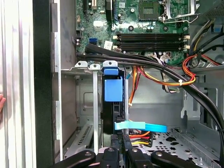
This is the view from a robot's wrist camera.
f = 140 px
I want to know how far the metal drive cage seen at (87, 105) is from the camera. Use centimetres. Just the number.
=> 31.9
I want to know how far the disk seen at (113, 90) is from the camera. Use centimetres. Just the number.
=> 16.4
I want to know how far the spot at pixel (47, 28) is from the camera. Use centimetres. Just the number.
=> 14.6
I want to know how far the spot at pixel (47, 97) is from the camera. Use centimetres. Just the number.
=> 14.8
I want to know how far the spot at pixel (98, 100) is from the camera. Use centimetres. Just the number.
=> 17.1
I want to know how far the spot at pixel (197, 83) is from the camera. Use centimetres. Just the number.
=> 26.9
